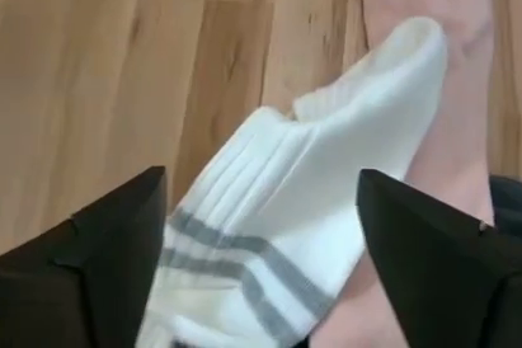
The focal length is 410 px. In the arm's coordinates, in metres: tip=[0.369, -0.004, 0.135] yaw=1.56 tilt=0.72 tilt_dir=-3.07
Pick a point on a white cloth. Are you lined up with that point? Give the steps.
White cloth: pixel (264, 245)
Where the gripper would land, going straight down: (262, 234)
Offset right in the picture ≈ 0.001 m
Offset up in the picture ≈ -0.005 m
Picture right, in the arm's axes = (cos(yaw), sin(yaw)) = (cos(1.56), sin(1.56)) = (0.011, 1.000)
Picture up, in the arm's axes = (-sin(yaw), cos(yaw)) = (-1.000, 0.011)
Move = offset right × picture right + offset up × picture up = 0.001 × (0.011, 1.000) + (-0.005) × (-1.000, 0.011) = (0.005, 0.001) m
Target = tip + move = (0.369, -0.004) + (0.005, 0.001) = (0.374, -0.003) m
Length of the move = √(0.005² + 0.001²) = 0.005 m
Lined up (within 0.02 m)? 0.005 < 0.02, so yes
